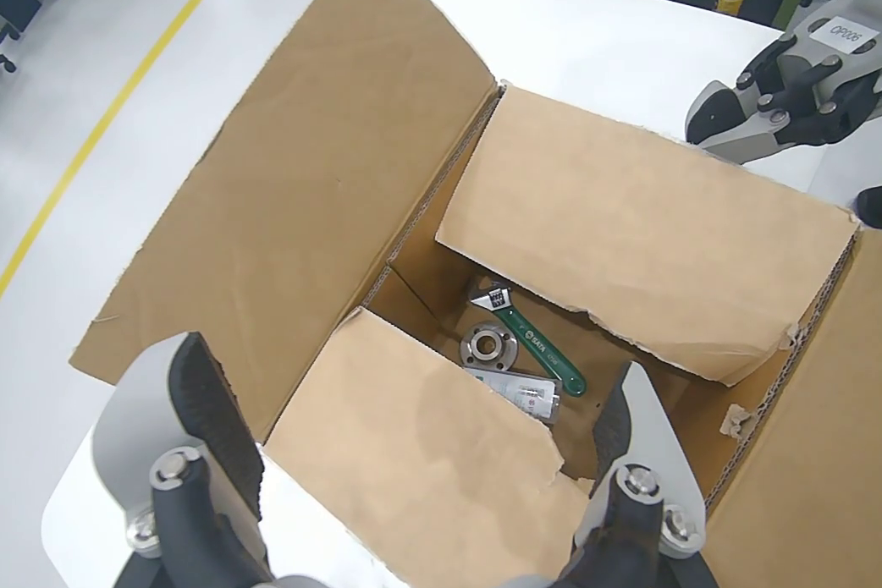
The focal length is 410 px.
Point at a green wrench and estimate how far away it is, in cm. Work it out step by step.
Location: (493, 297)
Edges: (477, 283), (586, 386)
Span in the image = sqrt((586 - 477)**2 + (386 - 283)**2) = 150 px
Real span ~ 14.4 cm
Depth = focal length * real span / span in the image = 410 * 14.4 / 150 = 39.4 cm
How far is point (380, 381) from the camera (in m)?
0.26
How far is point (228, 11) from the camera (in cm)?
168.4
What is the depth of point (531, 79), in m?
0.46
